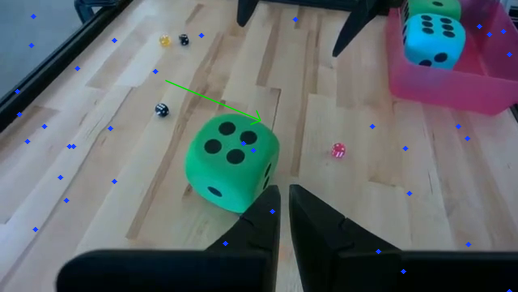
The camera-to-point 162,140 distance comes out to 355 millimetres.
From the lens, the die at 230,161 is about 247 millimetres away.
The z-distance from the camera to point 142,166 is 330 millimetres.
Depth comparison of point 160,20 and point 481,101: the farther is point 160,20.
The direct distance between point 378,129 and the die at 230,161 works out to 242 millimetres.
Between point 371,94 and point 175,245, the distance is 358 millimetres.
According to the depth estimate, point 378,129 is 379 millimetres from the camera.
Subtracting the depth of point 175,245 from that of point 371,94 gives 145 millimetres.
